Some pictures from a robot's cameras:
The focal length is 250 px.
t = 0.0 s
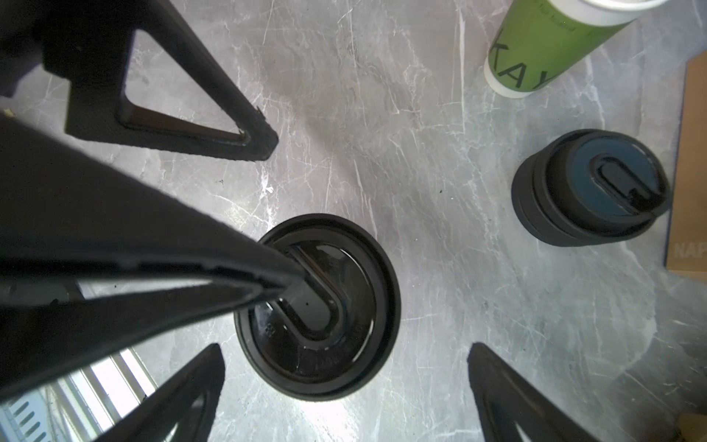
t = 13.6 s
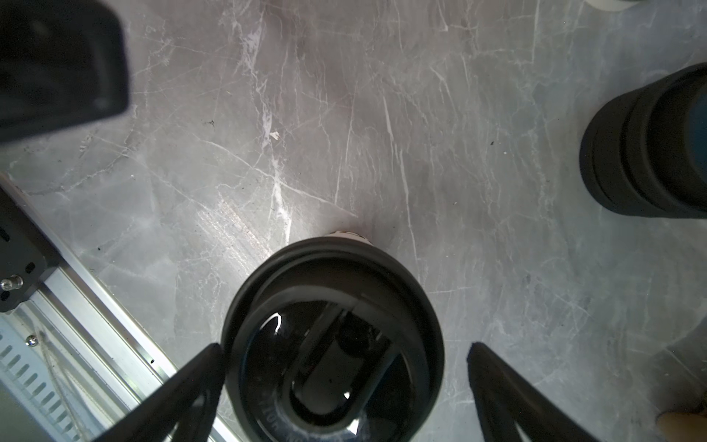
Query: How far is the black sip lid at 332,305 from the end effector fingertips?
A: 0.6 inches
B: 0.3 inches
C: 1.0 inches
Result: C: 1.0 inches
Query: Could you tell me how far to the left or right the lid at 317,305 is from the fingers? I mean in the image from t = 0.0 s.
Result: Left: 0.5 inches.
